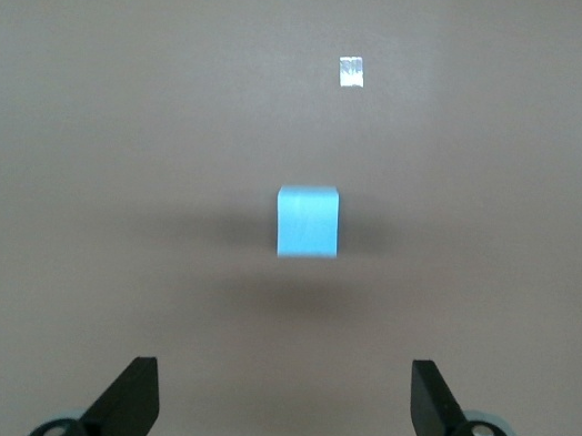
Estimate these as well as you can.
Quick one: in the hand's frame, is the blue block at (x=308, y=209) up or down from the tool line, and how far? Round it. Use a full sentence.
The TCP, moving up or down in the tool frame to center on the blue block at (x=308, y=209), needs to go 4 cm up.
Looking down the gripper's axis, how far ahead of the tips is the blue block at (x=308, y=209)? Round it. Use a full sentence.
The axial distance from the jaws to the blue block at (x=308, y=209) is 26 cm.
